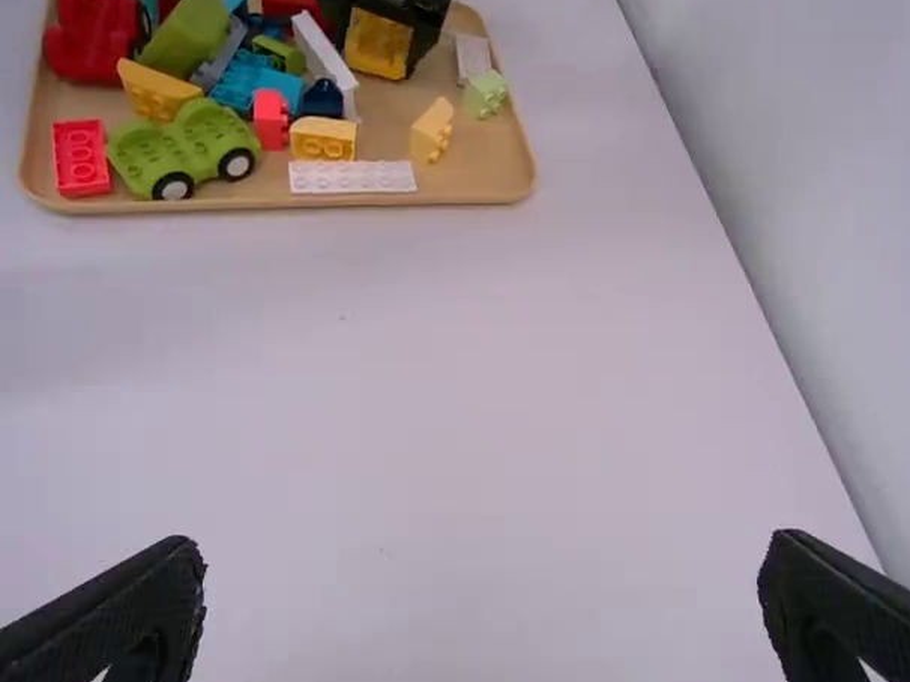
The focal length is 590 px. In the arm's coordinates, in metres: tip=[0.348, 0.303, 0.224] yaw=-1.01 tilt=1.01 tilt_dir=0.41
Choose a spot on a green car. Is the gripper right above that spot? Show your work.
Green car: at (189, 147)
Going straight down, the gripper lands at: (377, 664)
Gap right in the image ≈ -0.164 m
Gap up in the image ≈ 0.322 m
Image right, in the arm's axes = (cos(yaw), sin(yaw)) = (cos(-1.01), sin(-1.01)) = (0.532, -0.847)
Image up, in the arm's axes = (-sin(yaw), cos(yaw)) = (0.847, 0.532)
Move = gap right · image right + gap up · image up = -0.164 · (0.532, -0.847) + 0.322 · (0.847, 0.532) = (0.185, 0.310) m
Target = tip + move = (0.348, 0.303) + (0.185, 0.310) = (0.533, 0.613) m
Distance to move = √(0.185² + 0.310²) = 0.361 m
Lined up (within 0.02 m)? 0.361 ≥ 0.02, so no
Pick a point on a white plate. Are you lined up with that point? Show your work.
White plate: at (352, 176)
Going straight down, the gripper lands at: (377, 664)
Gap right in the image ≈ -0.051 m
Gap up in the image ≈ 0.333 m
Image right, in the arm's axes = (cos(yaw), sin(yaw)) = (cos(-1.01), sin(-1.01)) = (0.532, -0.847)
Image up, in the arm's axes = (-sin(yaw), cos(yaw)) = (0.847, 0.532)
Move = gap right · image right + gap up · image up = -0.051 · (0.532, -0.847) + 0.333 · (0.847, 0.532) = (0.255, 0.220) m
Target = tip + move = (0.348, 0.303) + (0.255, 0.220) = (0.603, 0.523) m
Distance to move = √(0.255² + 0.220²) = 0.337 m
Lined up (within 0.02 m)? 0.337 ≥ 0.02, so no
